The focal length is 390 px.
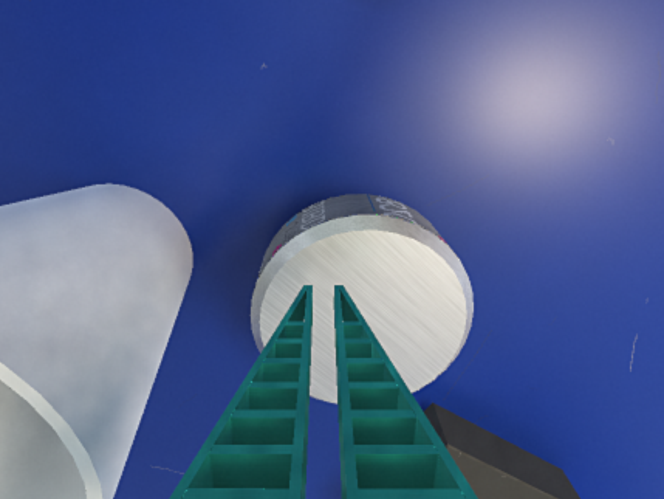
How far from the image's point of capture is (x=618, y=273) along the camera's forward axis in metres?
0.182

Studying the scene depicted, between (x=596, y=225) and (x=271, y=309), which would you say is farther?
(x=596, y=225)

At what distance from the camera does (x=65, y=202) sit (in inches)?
4.68

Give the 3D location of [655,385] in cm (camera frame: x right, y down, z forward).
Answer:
(16.8, 7.1, 21.0)

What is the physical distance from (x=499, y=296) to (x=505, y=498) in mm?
104

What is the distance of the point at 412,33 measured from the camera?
140 millimetres

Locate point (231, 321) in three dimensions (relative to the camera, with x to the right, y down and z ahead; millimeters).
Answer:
(-48, 34, 185)

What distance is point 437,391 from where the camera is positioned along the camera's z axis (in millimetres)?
206

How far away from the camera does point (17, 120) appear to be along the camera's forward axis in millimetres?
146

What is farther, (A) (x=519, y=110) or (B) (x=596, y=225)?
(B) (x=596, y=225)

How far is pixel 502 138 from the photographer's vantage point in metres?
0.156

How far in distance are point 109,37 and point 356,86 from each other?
3.53 inches

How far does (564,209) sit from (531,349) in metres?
0.072

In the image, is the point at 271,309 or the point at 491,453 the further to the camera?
the point at 491,453

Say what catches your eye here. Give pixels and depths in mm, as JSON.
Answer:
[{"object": "cup", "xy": [23, 318], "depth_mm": 71}, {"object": "box", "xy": [508, 476], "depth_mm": 193}, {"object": "can", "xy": [378, 276], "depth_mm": 139}]

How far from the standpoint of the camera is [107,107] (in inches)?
5.74

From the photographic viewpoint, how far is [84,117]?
14.7cm

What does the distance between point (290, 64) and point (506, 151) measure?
9.1 centimetres
